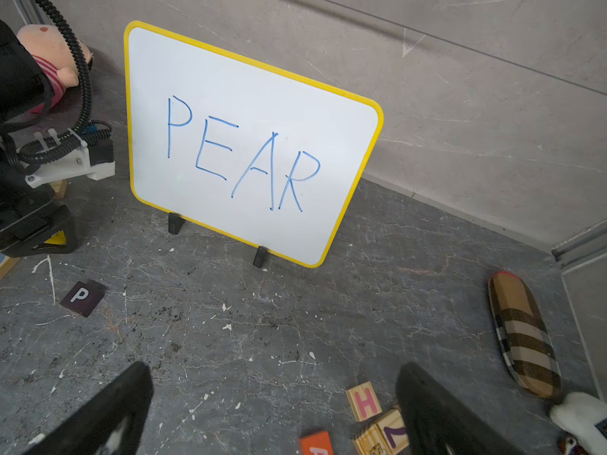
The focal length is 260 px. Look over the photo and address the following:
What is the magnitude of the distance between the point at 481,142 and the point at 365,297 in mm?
322

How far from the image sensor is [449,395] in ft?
0.256

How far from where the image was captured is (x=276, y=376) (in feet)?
0.990

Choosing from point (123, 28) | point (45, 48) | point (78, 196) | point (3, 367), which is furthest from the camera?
point (123, 28)

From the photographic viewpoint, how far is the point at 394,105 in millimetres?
456

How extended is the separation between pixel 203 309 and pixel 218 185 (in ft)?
0.500

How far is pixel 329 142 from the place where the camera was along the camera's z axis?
0.945 feet

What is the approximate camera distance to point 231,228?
1.175ft

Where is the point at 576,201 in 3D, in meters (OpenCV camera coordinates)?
(0.474, -0.043, 0.495)

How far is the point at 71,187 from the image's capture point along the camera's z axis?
0.363 metres

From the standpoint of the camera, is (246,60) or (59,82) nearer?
(246,60)

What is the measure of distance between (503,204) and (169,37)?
61.4 cm

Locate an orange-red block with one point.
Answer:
(316, 443)

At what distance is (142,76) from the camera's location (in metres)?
0.283

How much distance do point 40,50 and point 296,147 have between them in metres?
0.510

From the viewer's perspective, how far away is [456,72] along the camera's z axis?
1.321 ft

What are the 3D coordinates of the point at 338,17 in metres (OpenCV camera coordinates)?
(0.050, -0.295, 0.390)

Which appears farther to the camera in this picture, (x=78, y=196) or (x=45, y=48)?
(x=45, y=48)
